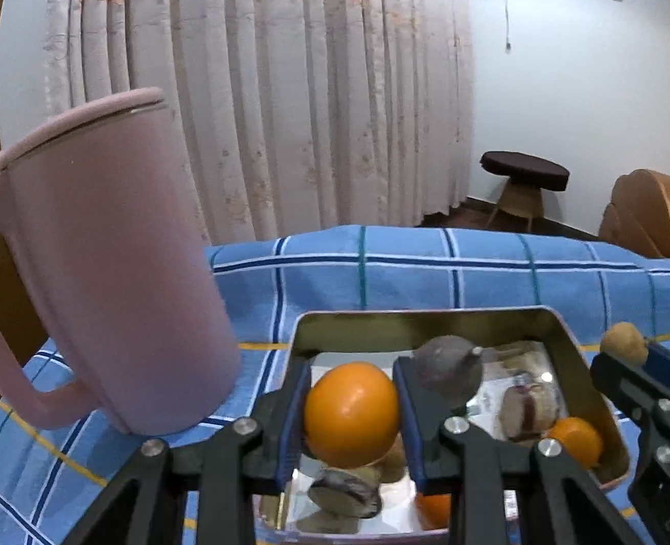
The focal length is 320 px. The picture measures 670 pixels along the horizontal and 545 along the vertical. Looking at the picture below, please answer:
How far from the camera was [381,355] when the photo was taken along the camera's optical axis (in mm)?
235

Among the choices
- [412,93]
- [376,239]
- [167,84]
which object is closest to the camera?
[376,239]

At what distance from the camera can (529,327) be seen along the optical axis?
0.215 m

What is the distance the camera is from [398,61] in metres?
1.254

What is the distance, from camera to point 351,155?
118.8 centimetres

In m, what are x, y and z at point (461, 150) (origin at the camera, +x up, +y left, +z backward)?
(0.902, -0.908, -2.041)

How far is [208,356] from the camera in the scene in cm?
19.9

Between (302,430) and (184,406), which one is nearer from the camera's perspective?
(302,430)

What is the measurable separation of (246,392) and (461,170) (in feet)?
7.635

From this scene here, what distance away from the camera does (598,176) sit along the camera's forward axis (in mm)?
1635

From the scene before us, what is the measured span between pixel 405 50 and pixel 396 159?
23.35 inches

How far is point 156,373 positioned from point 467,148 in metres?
2.444

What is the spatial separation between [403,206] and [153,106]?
1616mm

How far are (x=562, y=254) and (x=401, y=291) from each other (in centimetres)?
16.6

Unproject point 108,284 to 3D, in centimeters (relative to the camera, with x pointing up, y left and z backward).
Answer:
(-0.4, 12.0, -13.5)

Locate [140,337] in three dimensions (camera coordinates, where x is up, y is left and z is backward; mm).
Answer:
(-37, 115, -156)

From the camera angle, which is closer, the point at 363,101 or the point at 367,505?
the point at 367,505

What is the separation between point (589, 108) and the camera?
1.454 metres

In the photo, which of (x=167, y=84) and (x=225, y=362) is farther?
(x=167, y=84)

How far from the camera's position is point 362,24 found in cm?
92.1

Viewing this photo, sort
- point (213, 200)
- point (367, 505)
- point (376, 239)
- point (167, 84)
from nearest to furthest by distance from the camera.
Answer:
point (367, 505), point (376, 239), point (167, 84), point (213, 200)

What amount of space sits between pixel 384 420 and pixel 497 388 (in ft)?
0.504

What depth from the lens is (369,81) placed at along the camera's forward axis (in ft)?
3.740
